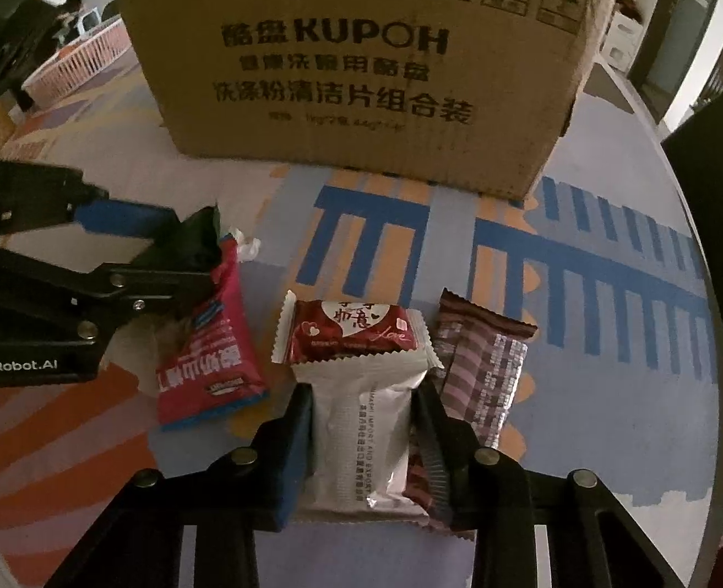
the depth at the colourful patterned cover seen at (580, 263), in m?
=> About 0.161 meters.
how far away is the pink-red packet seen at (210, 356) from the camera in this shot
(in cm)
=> About 12.5 centimeters.
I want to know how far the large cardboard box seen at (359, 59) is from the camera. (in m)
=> About 0.121 meters.
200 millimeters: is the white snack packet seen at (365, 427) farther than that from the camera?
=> No.
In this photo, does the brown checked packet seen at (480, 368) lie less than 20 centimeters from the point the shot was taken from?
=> Yes.
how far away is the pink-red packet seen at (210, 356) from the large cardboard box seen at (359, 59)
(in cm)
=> About 14.0 centimeters.
